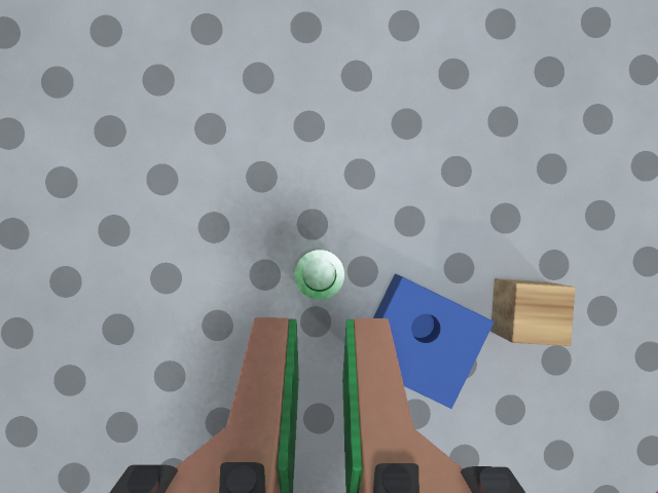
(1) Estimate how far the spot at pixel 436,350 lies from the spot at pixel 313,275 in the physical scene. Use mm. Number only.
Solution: 88
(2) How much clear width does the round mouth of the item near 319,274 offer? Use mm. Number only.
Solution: 21
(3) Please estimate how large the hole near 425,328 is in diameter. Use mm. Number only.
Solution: 17
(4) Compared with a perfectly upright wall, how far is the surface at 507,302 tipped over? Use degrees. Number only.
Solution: 0
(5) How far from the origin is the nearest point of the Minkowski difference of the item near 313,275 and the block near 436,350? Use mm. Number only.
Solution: 29
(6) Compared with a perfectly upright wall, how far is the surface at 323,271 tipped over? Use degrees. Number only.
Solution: 90
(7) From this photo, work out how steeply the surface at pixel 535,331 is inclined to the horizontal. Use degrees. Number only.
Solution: 0
